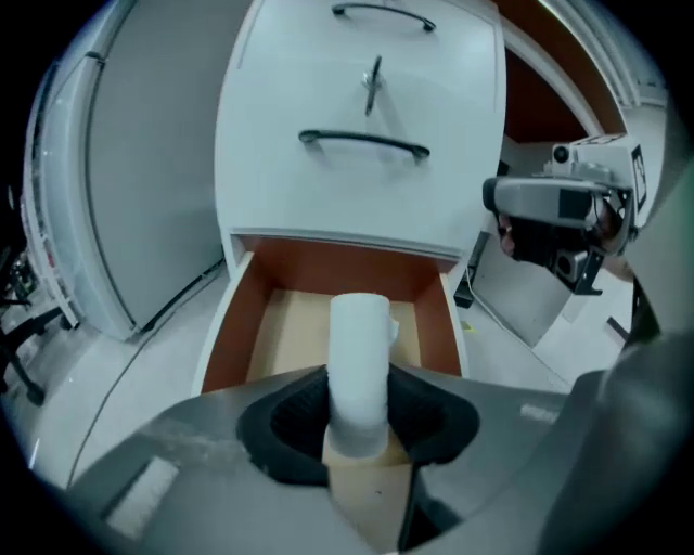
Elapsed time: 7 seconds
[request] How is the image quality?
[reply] Slightly blurry, with fisheye distortion.
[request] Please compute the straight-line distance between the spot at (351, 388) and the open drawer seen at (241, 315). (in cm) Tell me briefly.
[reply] Around 17.9 cm, point to point.
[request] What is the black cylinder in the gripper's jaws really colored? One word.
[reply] White.
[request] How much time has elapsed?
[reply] 7 seconds have elapsed.
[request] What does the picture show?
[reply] A gripper holds a white cylindrical object over an open drawer in a white cabinet, with another gripper-like device held at the right.
